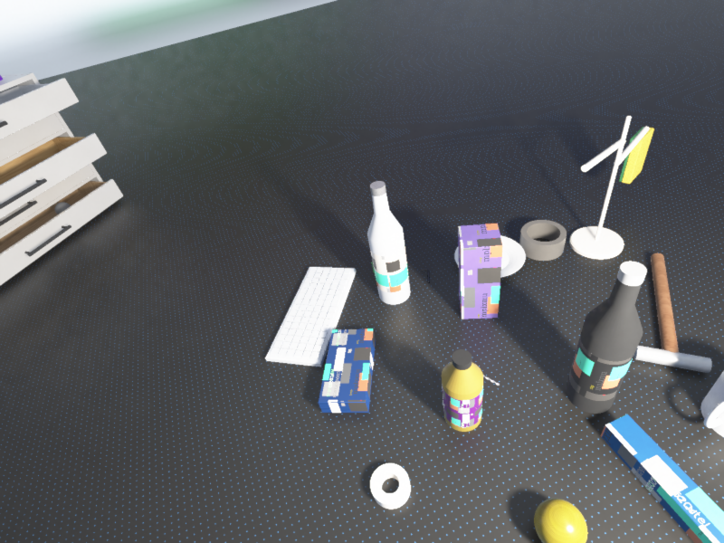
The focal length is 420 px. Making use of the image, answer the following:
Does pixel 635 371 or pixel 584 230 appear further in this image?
pixel 584 230

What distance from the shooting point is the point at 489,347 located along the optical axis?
0.85 meters

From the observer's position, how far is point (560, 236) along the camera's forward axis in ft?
3.26

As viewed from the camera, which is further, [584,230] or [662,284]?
[584,230]

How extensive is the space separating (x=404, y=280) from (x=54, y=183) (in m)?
1.21

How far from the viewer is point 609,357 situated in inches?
24.19

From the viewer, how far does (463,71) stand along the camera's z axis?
2.11 metres

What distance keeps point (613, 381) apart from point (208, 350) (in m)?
0.82

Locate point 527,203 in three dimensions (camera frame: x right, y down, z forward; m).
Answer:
(0.475, -0.197, 1.194)

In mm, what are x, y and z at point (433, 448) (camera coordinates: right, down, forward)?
(122, 305, 715)

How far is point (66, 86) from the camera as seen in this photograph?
1327 millimetres

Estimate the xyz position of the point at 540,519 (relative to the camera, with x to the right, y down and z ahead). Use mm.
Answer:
(244, 339, 566)

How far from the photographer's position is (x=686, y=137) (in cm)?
131.4

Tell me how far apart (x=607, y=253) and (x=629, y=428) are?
45.9 centimetres

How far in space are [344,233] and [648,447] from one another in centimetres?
86.0

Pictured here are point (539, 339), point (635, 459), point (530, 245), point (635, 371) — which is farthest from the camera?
point (530, 245)

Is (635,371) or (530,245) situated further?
(530,245)

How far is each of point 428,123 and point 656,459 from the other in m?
1.42

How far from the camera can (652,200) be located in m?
1.11

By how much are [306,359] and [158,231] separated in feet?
2.79

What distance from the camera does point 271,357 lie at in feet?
2.98

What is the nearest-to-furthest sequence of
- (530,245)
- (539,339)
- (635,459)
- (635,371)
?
(635,459) → (635,371) → (539,339) → (530,245)

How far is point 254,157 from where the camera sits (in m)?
1.74
